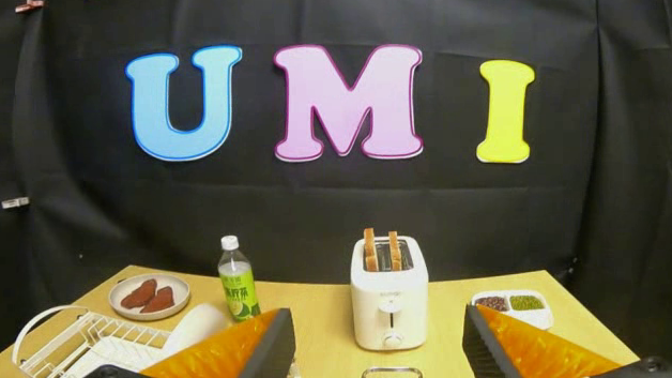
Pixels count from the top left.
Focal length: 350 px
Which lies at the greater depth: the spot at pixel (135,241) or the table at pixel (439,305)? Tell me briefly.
The spot at pixel (135,241), I'd say.
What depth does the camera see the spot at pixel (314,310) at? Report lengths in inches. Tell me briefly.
About 27.4 inches from the camera.
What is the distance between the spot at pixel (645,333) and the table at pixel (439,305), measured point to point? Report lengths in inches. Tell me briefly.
Looks like 25.6 inches.
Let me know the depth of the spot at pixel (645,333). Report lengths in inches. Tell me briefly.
Looks like 23.3 inches.
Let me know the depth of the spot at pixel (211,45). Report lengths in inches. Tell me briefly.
About 29.5 inches.
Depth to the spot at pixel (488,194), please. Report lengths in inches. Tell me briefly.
Depth: 32.4 inches.
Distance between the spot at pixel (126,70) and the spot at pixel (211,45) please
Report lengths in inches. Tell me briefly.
They're about 10.2 inches apart.
